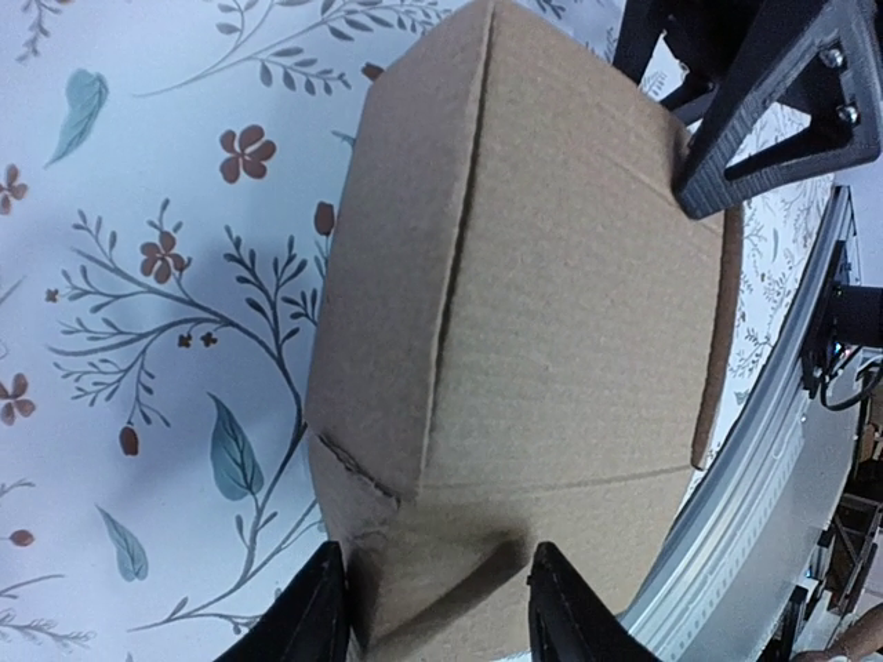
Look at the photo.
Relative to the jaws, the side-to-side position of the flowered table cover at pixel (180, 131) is 7 cm to the left.
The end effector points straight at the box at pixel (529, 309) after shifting 2 cm to the right and 5 cm up.
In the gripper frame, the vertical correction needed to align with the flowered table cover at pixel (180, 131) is 9 cm up.
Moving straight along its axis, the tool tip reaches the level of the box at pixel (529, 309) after 2 cm.
